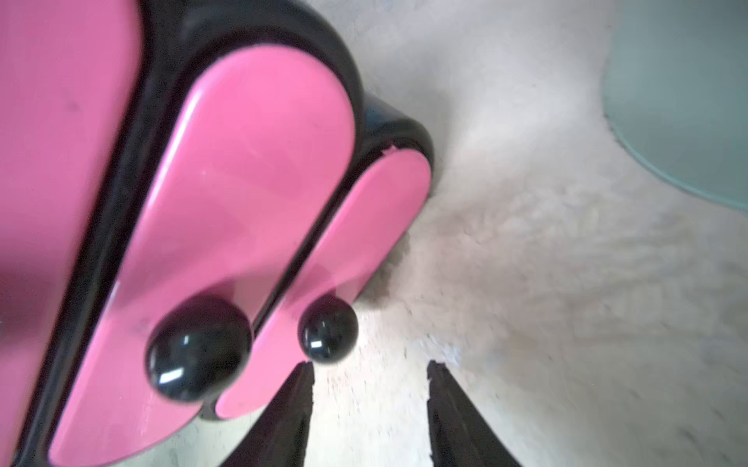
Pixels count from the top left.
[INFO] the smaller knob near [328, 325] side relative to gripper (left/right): left
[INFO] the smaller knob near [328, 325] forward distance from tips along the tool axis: 1.0 inches
